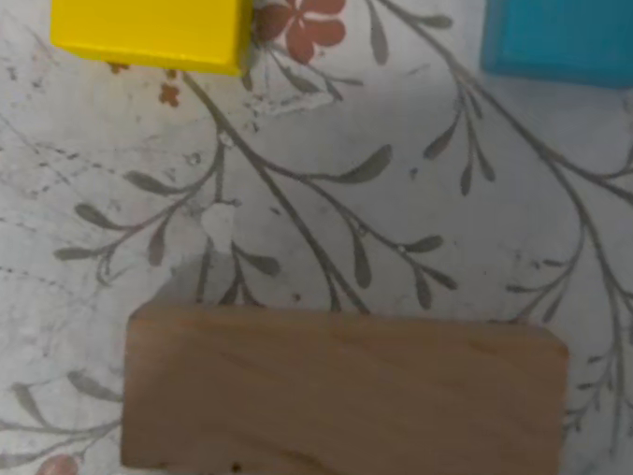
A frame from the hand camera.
the spot at (405, 212) camera distance = 11.8 cm
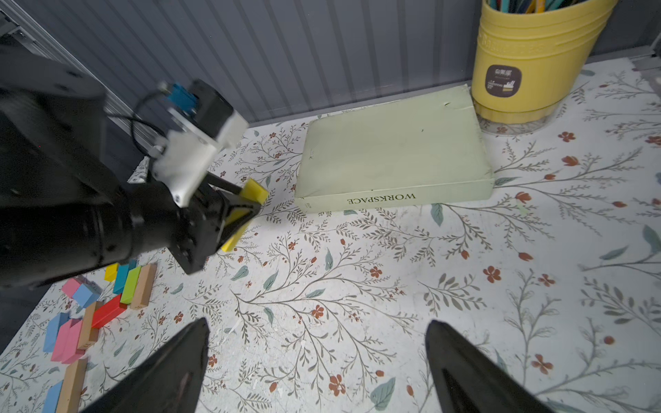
the spot at (447, 173) camera distance = 29.9 cm
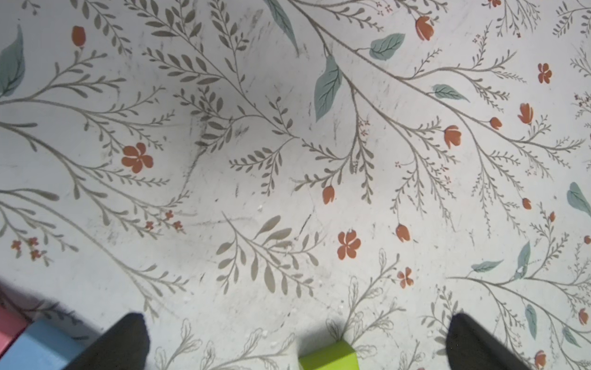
the spot at (39, 242) camera distance = 15.1 cm
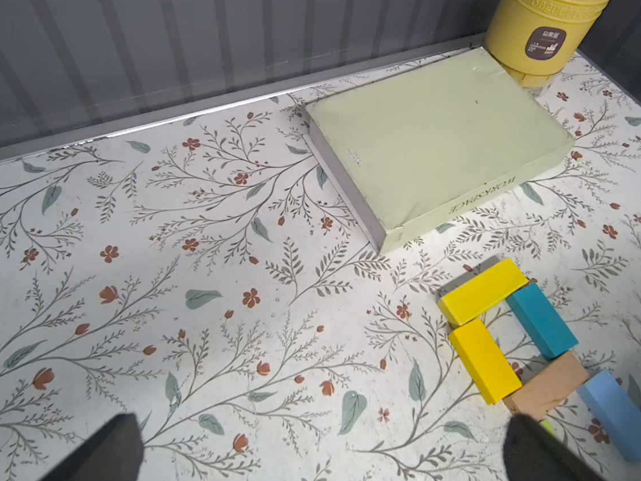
the spot at (312, 249) camera distance = 38.6 cm
